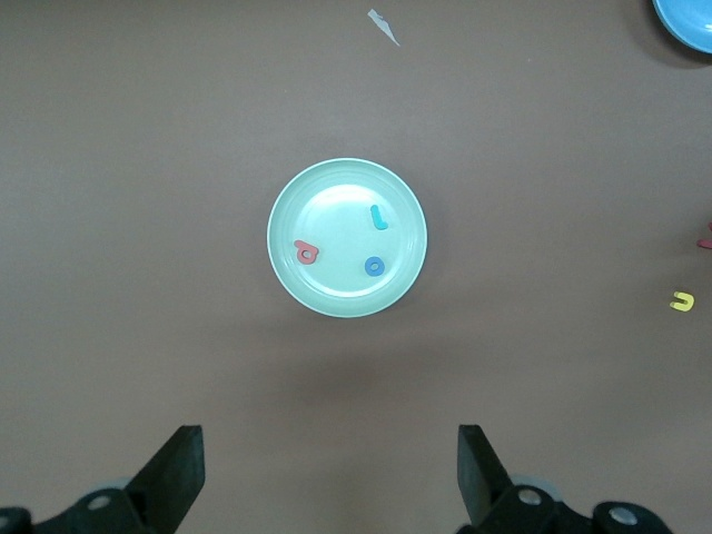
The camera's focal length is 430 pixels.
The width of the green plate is 19.7 centimeters.
